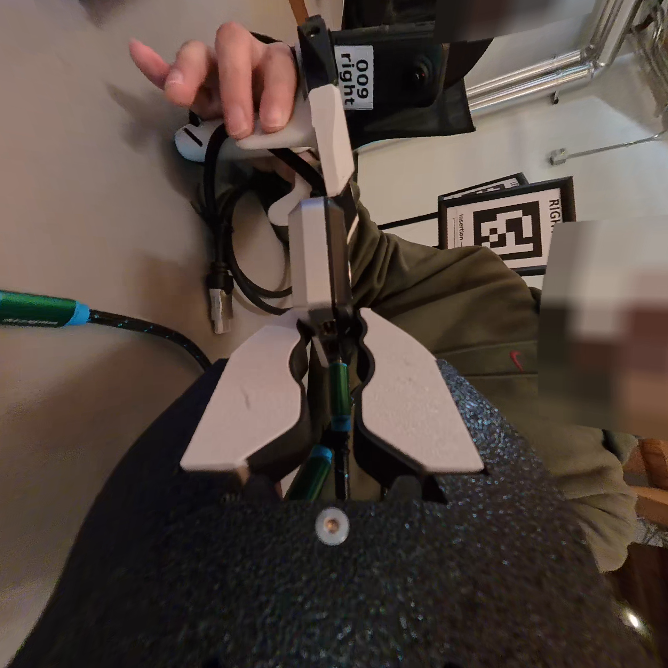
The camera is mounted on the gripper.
What depth would a depth sensor at the camera report for the switch seen at (311, 253)? Reply in plain English.
Around 8.9 cm.
How far away from the viewer does the loose green HDMI plug seen at (36, 311) sit? Reply in plain English.
11.8 cm.
The spot at (49, 295) — depth? Reply in plain English.
Estimated at 13.5 cm.
depth check: the spot at (394, 428) beyond the spot at (631, 104)?
No.
Tell me the distance between the loose green HDMI plug seen at (36, 311) and the spot at (146, 400). Reply in plain English.
~7.9 cm
I want to know how far the spot at (430, 222) is from the camera. Reply in plain English.
Close to 292.1 cm.
If you stretched a string from the switch seen at (311, 253) straight to the spot at (399, 211), how long would it be? Reply in plain English.
About 357.8 cm.
Depth of the spot at (608, 99) from the viewer? Reply in plain English.
About 288.0 cm from the camera.
